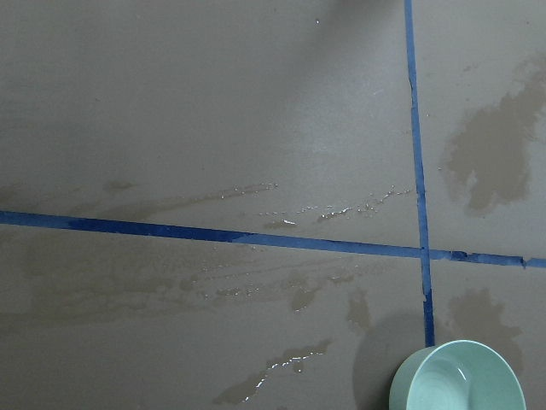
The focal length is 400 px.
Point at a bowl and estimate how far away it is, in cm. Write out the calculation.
Pixel: (459, 375)
Opposite edges: (396, 374), (514, 374)
Apparent size = 514 - 396 = 118 px
True size ≈ 10.4 cm
Distance = focal length · true size / apparent size = 400 · 10.4 / 118 = 35.3 cm
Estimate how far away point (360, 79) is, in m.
0.423
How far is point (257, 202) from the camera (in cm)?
36.0
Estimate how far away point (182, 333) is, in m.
0.317
